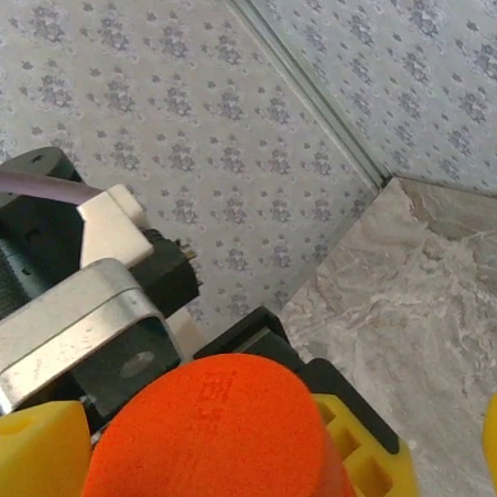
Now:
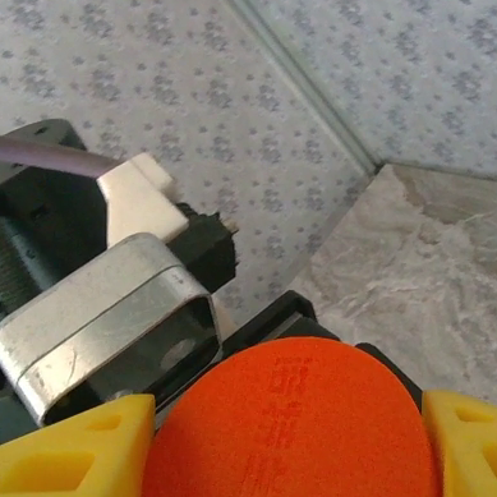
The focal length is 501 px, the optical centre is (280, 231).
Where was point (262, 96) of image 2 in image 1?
[273, 109]
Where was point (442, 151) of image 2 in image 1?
[449, 168]
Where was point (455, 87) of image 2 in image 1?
[462, 108]
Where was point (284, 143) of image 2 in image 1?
[293, 155]
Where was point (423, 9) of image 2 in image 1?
[431, 33]
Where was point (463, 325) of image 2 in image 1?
[463, 341]
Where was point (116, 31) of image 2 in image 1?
[133, 44]
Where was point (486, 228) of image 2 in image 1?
[489, 246]
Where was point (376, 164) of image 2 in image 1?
[383, 177]
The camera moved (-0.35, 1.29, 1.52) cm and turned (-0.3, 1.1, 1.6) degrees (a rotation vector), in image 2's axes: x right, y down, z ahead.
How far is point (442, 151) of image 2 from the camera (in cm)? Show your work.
In image 1: (449, 168)
Lens distortion: small
Without the rotation = (449, 168) rotated by (0.3, -1.1, -1.6) degrees = (437, 161)
Shift in y = 161 − 151 = 10 px
Pixels from centre = 161 − 231 = -70 px
Depth = (focal length × move down − pixels from centre × move ahead) / shift = (501 × 1.29 − (-70) × 1.52) / 10 = (646.29 − (-106.4)) / 10 = 752.69 / 10 = 75.3 cm
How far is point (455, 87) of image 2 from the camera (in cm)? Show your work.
In image 1: (462, 108)
Lens distortion: small
Without the rotation = (462, 108) rotated by (0.3, -1.1, -1.6) degrees = (448, 101)
Shift in y = 101 − 87 = 14 px
Pixels from centre = 101 − 231 = -130 px
Depth = (focal length × move down − pixels from centre × move ahead) / shift = (501 × 1.29 − (-130) × 1.52) / 14 = (646.29 − (-197.6)) / 14 = 843.89 / 14 = 60.3 cm
